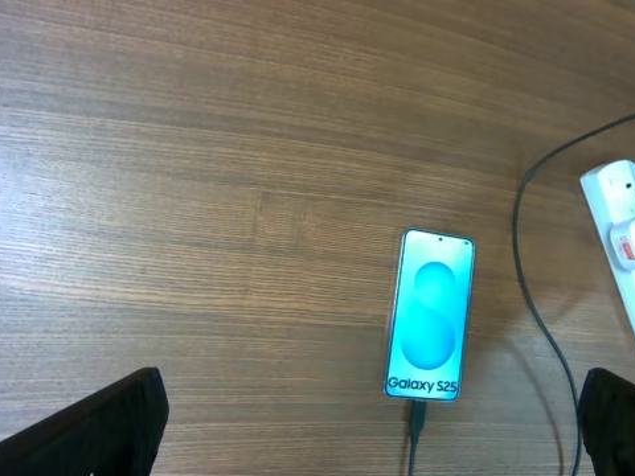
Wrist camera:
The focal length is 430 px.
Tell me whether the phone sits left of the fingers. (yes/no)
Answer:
no
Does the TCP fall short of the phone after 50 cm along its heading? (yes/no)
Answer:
no
